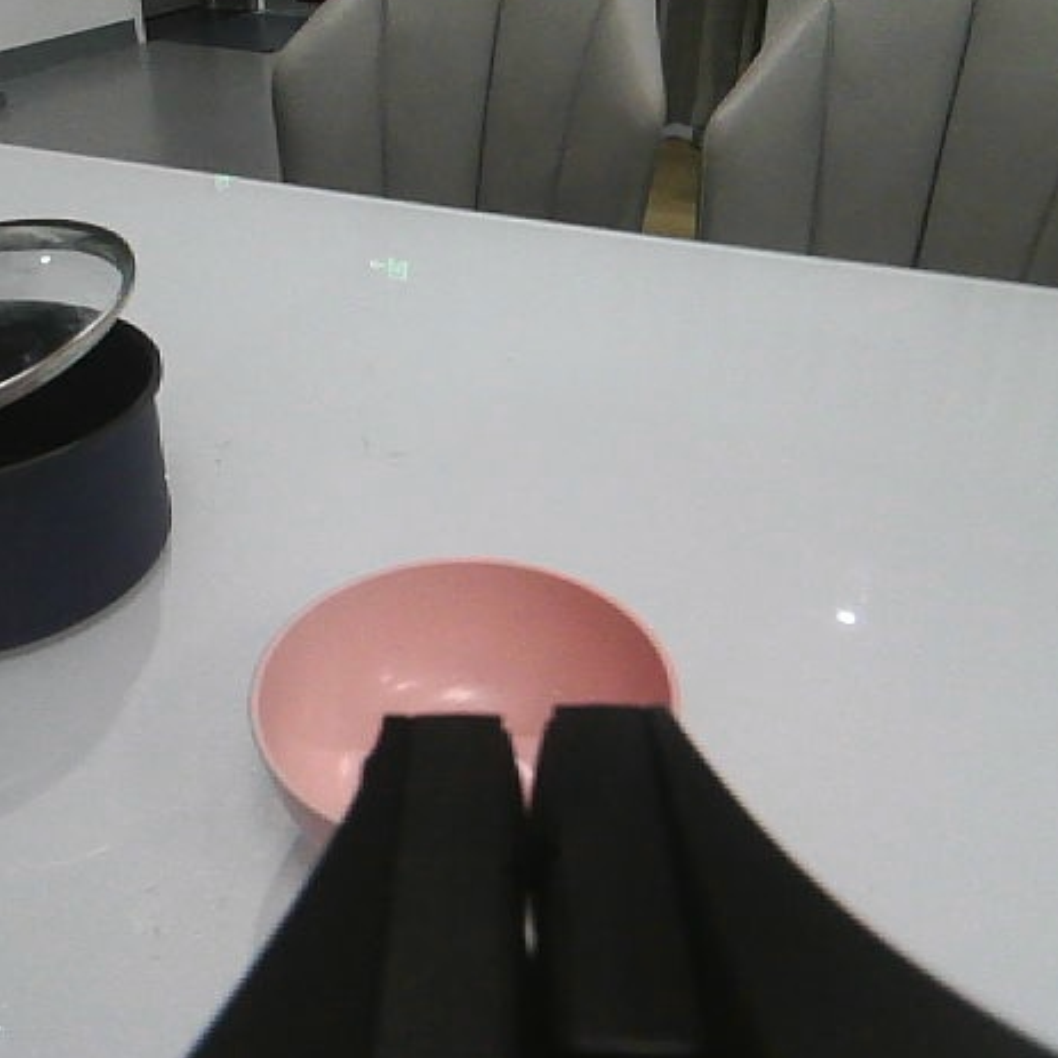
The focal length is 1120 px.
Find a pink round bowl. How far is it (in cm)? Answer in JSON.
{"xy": [499, 638], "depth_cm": 41.6}
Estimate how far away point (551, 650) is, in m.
0.41
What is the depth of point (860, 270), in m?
0.84
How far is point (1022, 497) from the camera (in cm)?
57.6
